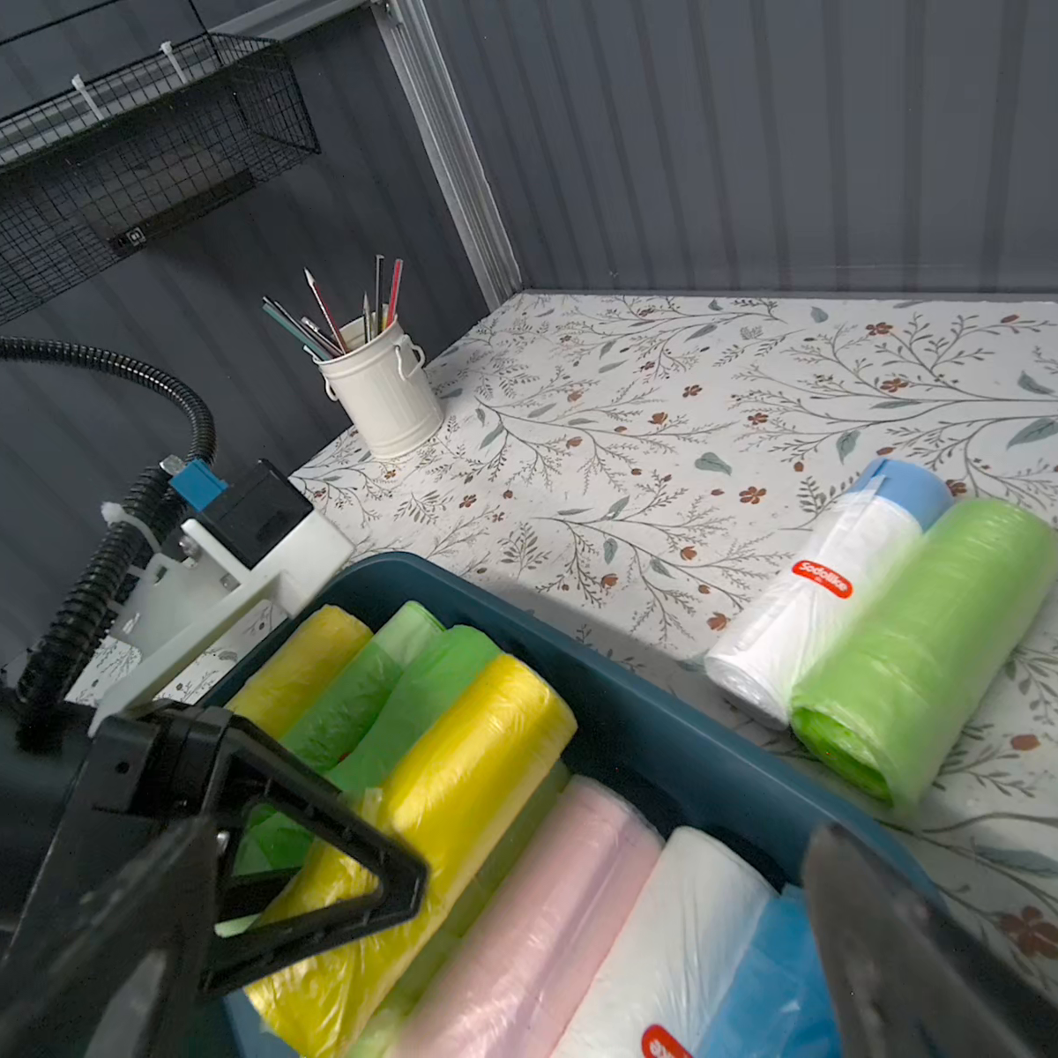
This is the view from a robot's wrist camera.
How long is the roll located at (x=890, y=696), as best you can tell? [centimetres]
Answer: 13.6 cm
